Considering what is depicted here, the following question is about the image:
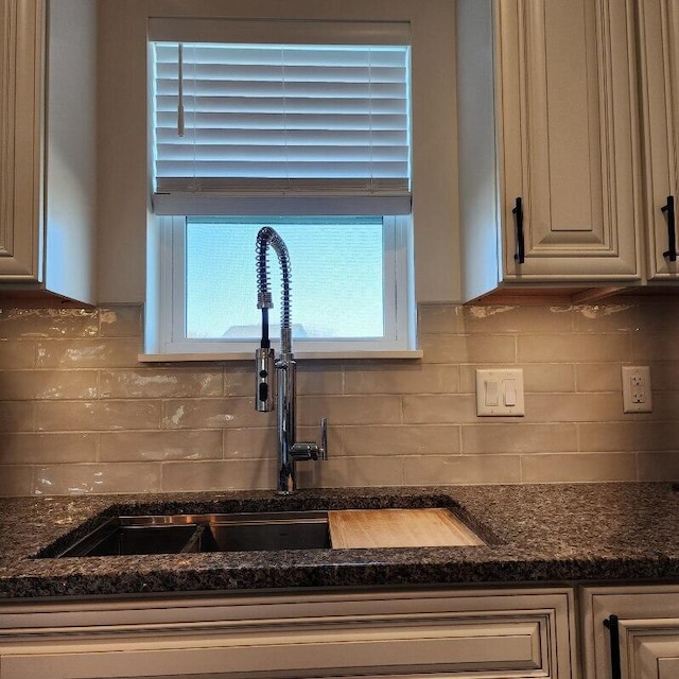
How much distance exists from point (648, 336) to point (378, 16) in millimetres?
1096

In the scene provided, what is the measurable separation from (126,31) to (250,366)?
925mm

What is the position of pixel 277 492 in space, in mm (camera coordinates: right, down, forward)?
(-146, 361, 1323)

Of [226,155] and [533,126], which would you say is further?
[226,155]

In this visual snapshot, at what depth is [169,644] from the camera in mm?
831

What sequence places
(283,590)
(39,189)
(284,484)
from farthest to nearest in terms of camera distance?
(284,484), (39,189), (283,590)

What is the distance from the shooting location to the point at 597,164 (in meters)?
1.16

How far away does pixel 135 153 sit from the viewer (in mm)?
1439

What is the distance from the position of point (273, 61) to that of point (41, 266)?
2.81ft

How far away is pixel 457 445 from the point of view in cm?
141

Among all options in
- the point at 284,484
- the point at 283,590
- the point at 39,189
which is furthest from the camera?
the point at 284,484

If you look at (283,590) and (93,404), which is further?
(93,404)

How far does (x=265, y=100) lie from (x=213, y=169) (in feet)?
0.78

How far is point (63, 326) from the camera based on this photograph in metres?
1.37

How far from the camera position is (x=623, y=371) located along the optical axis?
1.42 meters

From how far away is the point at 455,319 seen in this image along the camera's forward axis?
144 centimetres

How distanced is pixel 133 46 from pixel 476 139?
35.9 inches

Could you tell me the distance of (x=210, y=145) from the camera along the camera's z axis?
1.51m

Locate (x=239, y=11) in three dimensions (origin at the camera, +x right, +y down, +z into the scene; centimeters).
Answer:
(-26, -86, 148)

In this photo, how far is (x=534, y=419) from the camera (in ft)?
4.66

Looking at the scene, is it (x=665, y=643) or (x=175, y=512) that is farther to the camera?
(x=175, y=512)

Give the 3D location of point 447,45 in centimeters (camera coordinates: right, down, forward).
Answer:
(28, -78, 148)

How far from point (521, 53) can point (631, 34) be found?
0.82 ft
